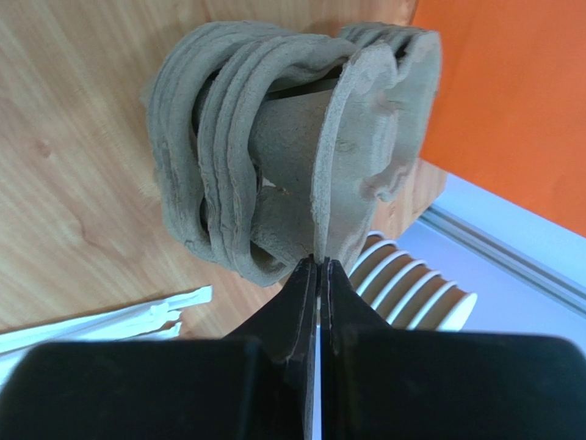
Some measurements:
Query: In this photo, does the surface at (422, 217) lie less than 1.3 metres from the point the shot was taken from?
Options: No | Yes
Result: Yes
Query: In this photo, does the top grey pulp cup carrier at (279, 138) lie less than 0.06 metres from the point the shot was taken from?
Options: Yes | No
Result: No
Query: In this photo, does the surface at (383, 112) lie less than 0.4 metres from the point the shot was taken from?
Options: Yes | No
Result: Yes
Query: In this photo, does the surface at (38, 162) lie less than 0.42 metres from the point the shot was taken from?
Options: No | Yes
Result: Yes
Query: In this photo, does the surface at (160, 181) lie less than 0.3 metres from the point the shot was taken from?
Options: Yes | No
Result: Yes
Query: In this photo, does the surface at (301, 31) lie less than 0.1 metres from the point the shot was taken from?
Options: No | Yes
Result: No
